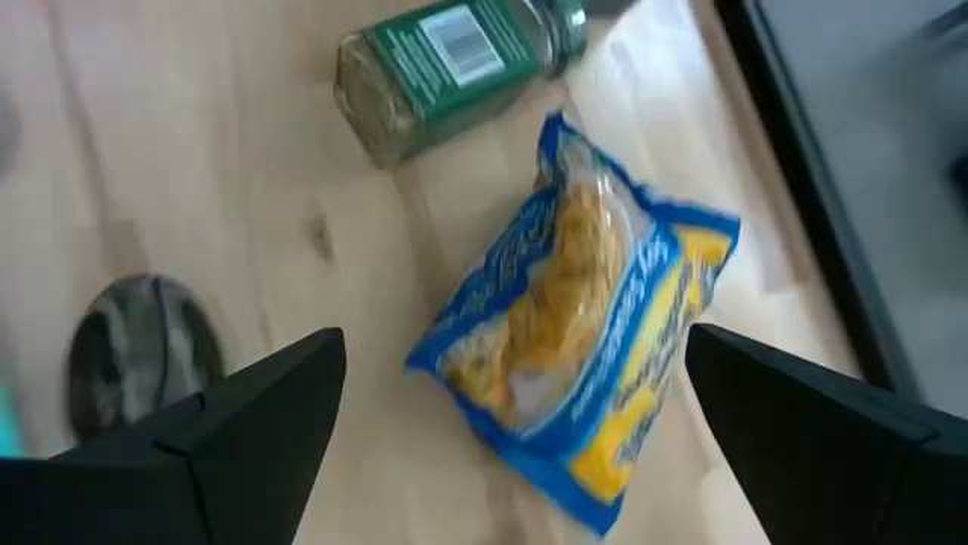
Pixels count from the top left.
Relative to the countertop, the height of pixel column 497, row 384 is 0.038 meters.
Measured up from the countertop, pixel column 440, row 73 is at 0.043 meters.
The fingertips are 0.099 meters off the countertop.
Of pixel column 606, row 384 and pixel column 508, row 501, pixel column 606, row 384 is higher.
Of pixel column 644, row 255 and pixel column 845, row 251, pixel column 644, row 255 is higher.
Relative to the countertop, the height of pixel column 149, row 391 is 0.021 meters.
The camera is 0.199 meters above the countertop.
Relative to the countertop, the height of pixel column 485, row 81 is 0.042 meters.
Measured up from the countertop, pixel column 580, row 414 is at 0.036 meters.
